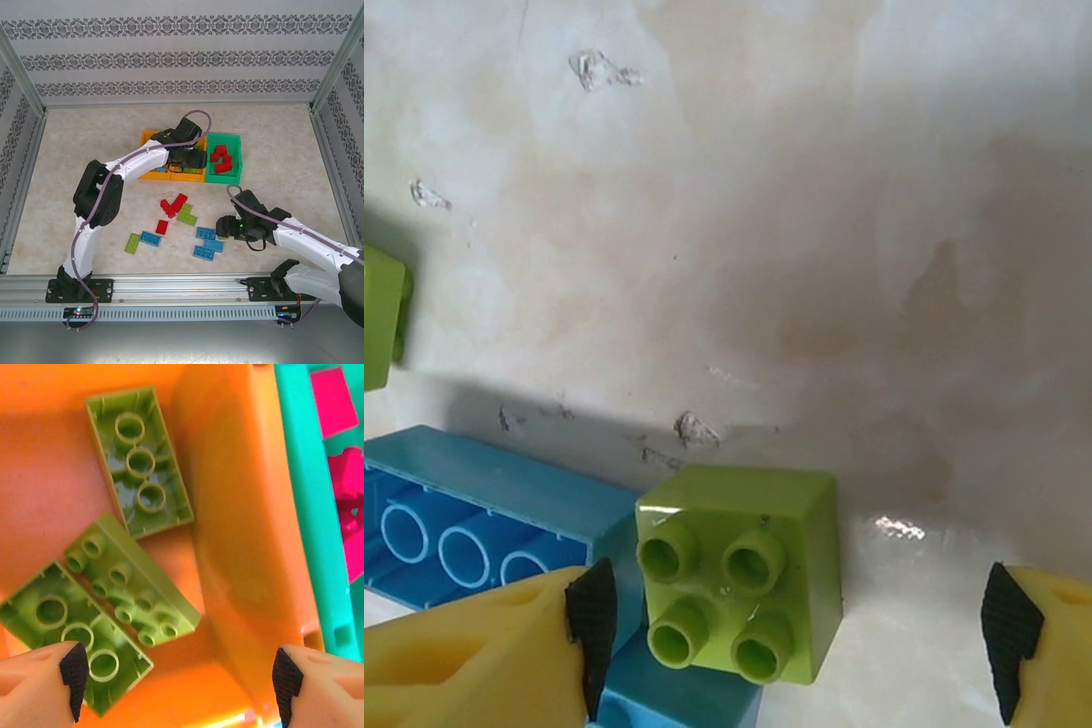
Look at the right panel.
From the fingertips, the distance to the small square lime brick near (741, 585) comes to 0.4 inches.
From the fingertips, the distance to the blue brick near (460, 523) comes to 2.9 inches.
